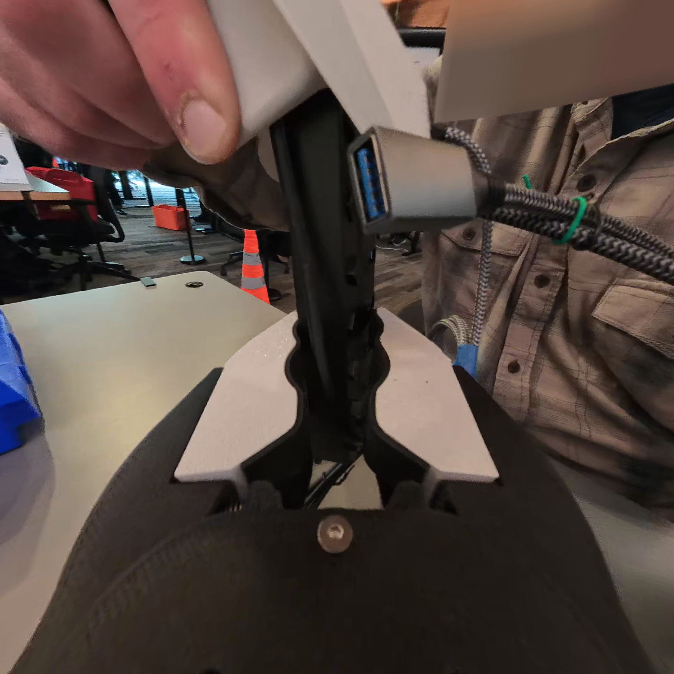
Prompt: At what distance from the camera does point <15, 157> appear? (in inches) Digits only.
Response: 49.1

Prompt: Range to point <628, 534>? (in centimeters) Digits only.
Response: 24.1

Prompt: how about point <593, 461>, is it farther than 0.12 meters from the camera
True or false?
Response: true

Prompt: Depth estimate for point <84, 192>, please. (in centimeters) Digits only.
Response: 179.6

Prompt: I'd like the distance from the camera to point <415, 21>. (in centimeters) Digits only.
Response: 430.0

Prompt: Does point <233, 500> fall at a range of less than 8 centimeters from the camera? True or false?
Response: true

